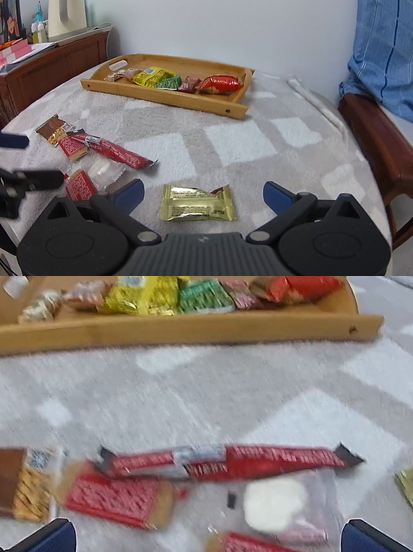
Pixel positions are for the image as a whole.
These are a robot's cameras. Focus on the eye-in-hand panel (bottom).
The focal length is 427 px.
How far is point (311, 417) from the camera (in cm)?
29.6
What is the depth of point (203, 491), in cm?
24.2
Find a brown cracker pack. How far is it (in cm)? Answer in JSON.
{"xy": [1, 484], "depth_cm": 22.1}
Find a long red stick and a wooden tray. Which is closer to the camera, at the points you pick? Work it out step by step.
Long red stick: pixel (232, 459), depth ≈ 23.8 cm
Wooden tray: pixel (169, 332), depth ≈ 35.0 cm
Comparison: 23.8 < 35.0
Closer to the camera: long red stick
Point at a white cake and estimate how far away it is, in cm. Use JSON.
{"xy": [279, 504], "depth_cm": 21.6}
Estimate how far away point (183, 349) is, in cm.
35.7
